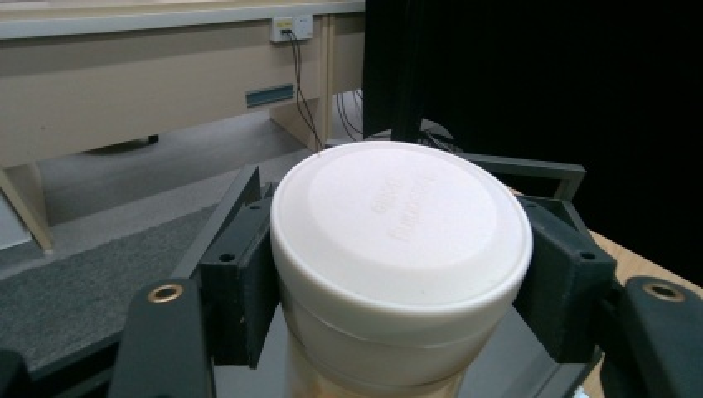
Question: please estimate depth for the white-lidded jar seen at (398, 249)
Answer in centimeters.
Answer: about 6.8 cm

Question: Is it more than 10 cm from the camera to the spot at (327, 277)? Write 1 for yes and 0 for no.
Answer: 0

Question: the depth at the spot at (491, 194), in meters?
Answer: about 0.082 m

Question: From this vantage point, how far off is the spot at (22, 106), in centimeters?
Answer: about 110.3 cm

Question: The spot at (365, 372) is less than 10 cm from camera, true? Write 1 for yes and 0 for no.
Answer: 1

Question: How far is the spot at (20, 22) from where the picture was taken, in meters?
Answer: about 1.000 m

